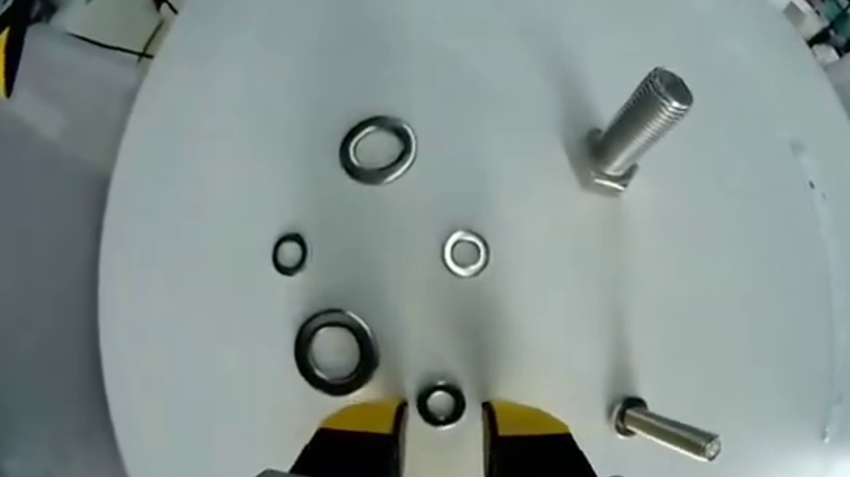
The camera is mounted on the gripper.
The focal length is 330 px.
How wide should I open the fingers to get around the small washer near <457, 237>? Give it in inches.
0.7 in

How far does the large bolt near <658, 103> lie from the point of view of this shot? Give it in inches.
3.1 in

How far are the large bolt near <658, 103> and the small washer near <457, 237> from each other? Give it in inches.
3.7 in

